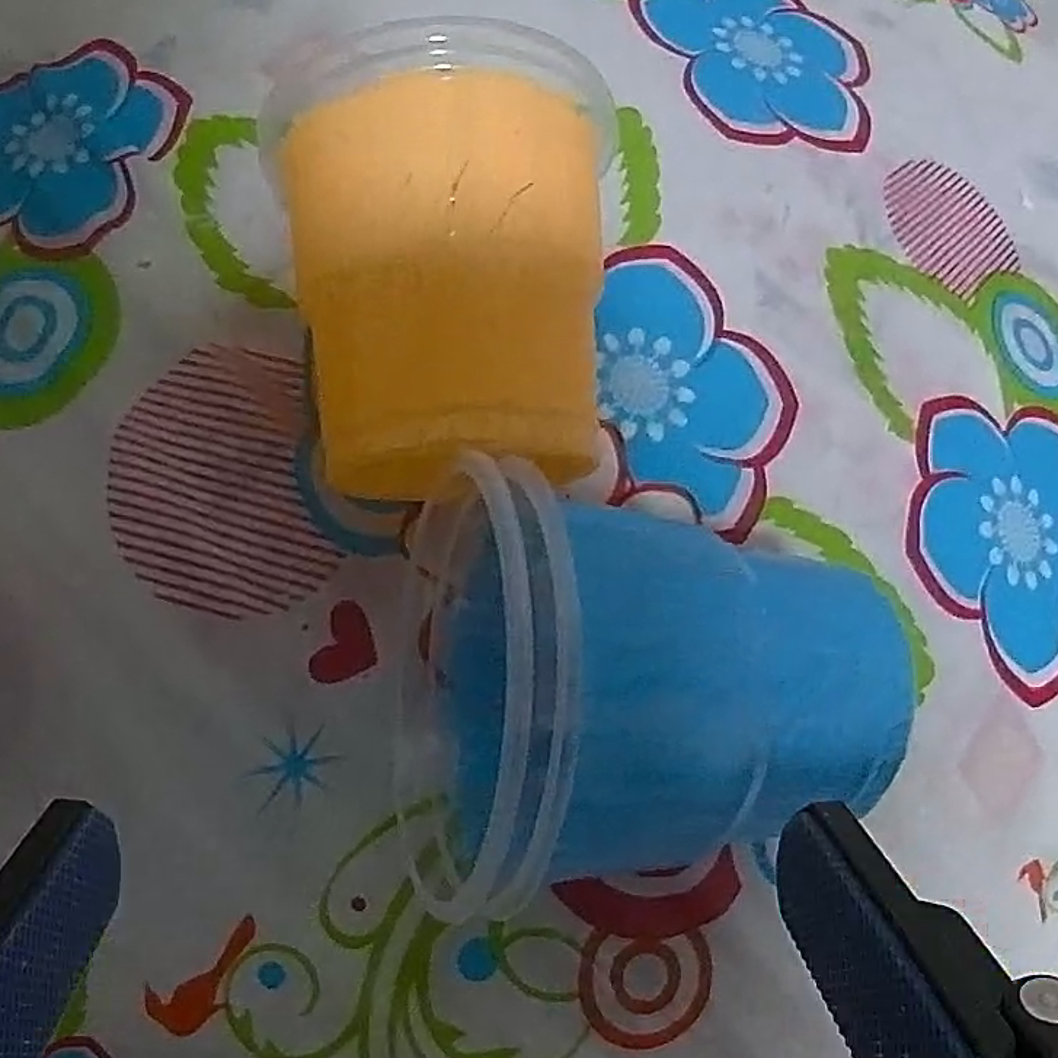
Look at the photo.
required jaw opening for the orange cup at x=453, y=287 (centimeters): 6.0
nearest to cam (the orange cup at x=453, y=287|the blue cup at x=657, y=693): blue cup
true distance the orange cup at x=453, y=287 to the blue cup at x=657, y=693 (centimeters): 7.8
